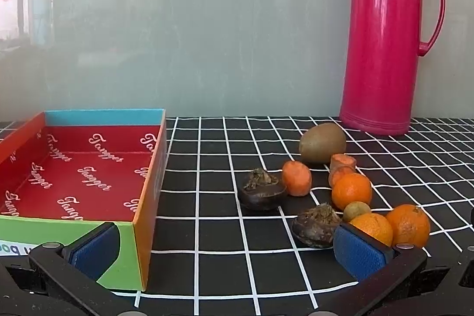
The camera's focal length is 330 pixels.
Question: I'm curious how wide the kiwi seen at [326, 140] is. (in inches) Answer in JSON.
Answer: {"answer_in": 2.3}

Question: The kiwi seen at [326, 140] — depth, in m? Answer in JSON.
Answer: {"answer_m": 0.376}

